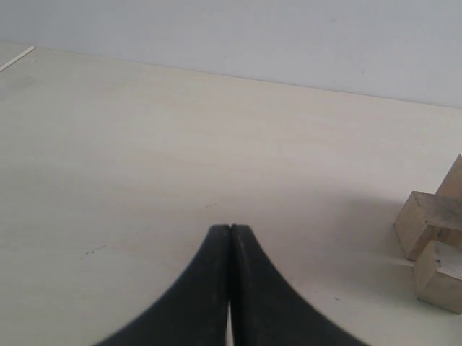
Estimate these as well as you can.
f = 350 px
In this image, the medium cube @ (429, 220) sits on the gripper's right.
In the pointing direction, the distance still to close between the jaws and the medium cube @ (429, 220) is 191 mm.
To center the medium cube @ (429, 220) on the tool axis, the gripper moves 184 mm right and 100 mm down.
